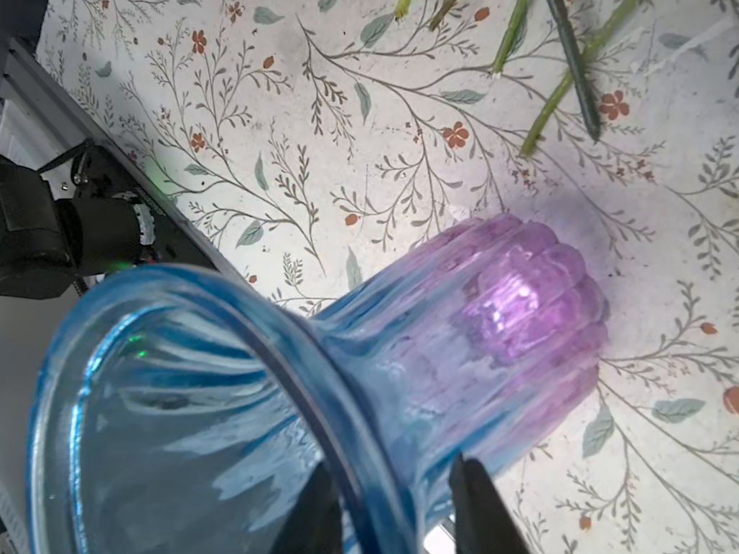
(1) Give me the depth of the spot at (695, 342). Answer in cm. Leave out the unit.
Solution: 23.0
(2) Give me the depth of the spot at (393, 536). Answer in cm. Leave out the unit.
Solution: 8.5
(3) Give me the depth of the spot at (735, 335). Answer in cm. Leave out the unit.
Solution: 22.1
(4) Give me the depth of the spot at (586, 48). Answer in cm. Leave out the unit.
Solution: 23.2
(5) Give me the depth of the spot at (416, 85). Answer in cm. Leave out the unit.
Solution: 29.1
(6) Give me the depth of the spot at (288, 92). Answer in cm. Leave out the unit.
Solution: 34.8
